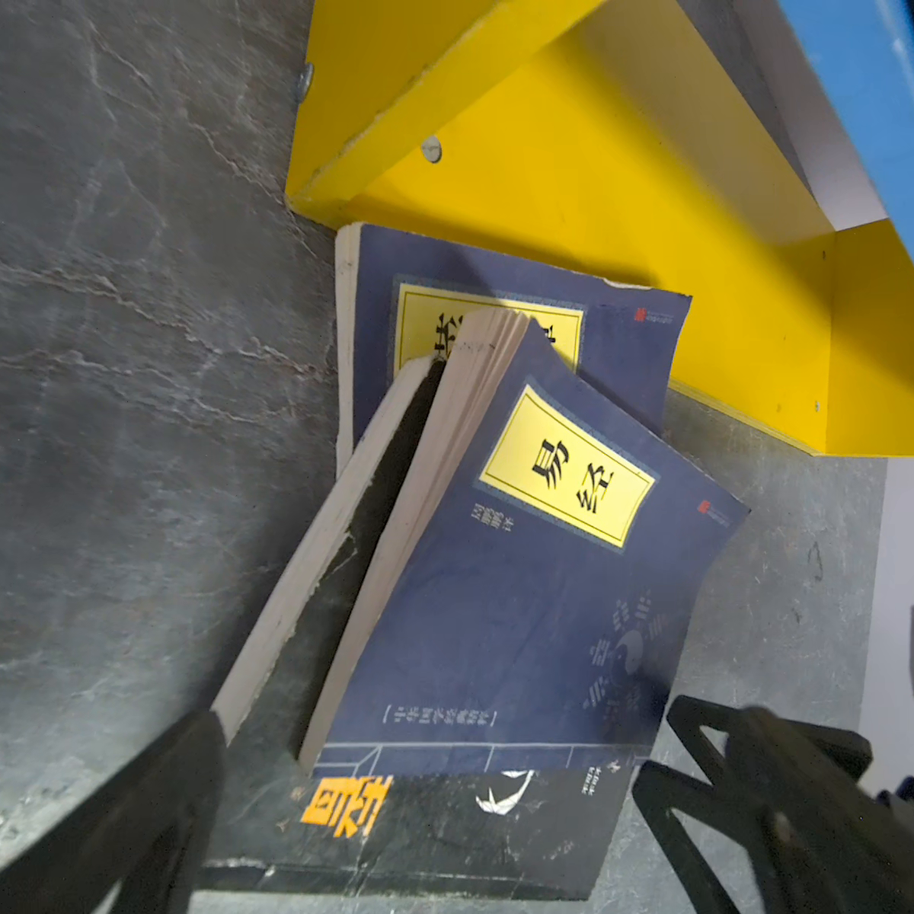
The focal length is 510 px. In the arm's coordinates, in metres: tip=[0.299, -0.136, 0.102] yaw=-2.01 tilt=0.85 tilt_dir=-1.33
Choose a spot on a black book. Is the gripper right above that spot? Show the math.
Black book: pixel (439, 830)
Spot straight below the gripper: (307, 652)
Offset right in the image ≈ 0.054 m
Offset up in the image ≈ -0.074 m
Image right, in the arm's axes = (cos(yaw), sin(yaw)) = (cos(-2.01), sin(-2.01)) = (-0.425, -0.905)
Image up, in the arm's axes = (-sin(yaw), cos(yaw)) = (0.905, -0.425)
Move = offset right * image right + offset up * image up = 0.054 * (-0.425, -0.905) + (-0.074) * (0.905, -0.425) = (-0.090, -0.017) m
Goal = tip + move = (0.299, -0.136) + (-0.090, -0.017) = (0.209, -0.153) m
Distance to move = sqrt((-0.090)^2 + (-0.017)^2) = 0.092 m
Lined up (within 0.02 m)? 0.092 >= 0.02, so no
